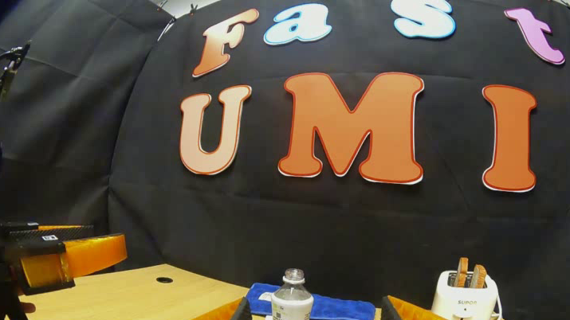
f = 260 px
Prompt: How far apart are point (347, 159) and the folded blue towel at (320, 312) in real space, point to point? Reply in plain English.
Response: Straight-line distance, point (347, 159) to the folded blue towel at (320, 312): 38.2 centimeters.

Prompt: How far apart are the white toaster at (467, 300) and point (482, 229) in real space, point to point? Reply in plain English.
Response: Straight-line distance, the white toaster at (467, 300) to point (482, 229): 21.7 centimeters.

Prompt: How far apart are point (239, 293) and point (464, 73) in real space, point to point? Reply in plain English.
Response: Straight-line distance, point (239, 293) to point (464, 73): 84.6 centimeters.

